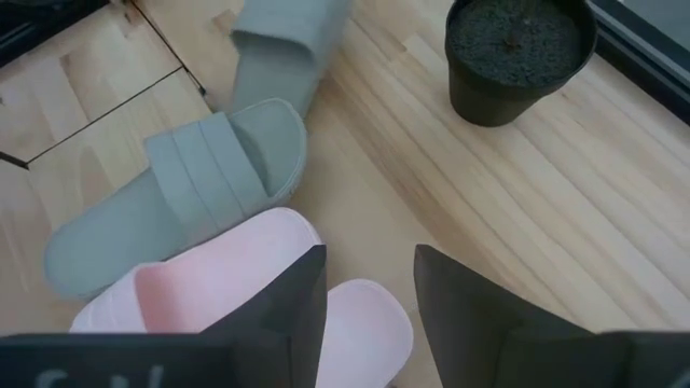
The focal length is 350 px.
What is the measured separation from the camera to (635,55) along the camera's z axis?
0.367 metres

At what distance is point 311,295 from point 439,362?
4.0 centimetres

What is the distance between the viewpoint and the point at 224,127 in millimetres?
308

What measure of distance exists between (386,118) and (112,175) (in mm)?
298

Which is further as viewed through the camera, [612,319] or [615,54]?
[615,54]

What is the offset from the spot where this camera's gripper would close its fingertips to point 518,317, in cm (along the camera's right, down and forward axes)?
(2.1, 0.3, -4.6)

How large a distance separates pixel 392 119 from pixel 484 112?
0.320 feet

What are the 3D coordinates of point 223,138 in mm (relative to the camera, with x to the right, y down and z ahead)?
(-104, -51, 304)

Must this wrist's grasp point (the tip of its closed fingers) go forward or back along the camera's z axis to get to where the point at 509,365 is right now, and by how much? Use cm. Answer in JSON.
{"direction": "back", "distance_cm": 5.1}

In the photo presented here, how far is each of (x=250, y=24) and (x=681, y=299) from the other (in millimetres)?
472

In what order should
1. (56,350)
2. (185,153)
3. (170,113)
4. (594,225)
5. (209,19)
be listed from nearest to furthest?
1. (56,350)
2. (185,153)
3. (594,225)
4. (170,113)
5. (209,19)

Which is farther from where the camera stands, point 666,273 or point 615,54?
point 615,54

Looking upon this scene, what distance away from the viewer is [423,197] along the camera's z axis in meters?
0.363

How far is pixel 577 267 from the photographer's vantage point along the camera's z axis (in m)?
0.328

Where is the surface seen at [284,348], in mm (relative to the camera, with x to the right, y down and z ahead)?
(-9, 23, 53)

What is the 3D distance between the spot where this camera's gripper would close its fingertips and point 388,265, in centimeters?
24.4

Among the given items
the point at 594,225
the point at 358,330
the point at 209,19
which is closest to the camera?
the point at 358,330

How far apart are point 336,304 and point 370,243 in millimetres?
104

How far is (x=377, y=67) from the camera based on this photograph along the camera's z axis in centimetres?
41.6

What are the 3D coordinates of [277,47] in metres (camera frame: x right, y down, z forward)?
(-0.067, -0.155, 0.361)

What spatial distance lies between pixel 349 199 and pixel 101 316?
23.4cm

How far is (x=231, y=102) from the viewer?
1.162ft

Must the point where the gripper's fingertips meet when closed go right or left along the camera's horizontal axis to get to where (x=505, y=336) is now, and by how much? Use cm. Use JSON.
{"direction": "right", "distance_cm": 1.7}

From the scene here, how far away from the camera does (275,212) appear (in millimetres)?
293

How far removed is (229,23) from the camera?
0.465m

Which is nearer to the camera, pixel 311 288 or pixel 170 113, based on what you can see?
pixel 311 288

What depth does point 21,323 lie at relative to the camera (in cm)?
36.9
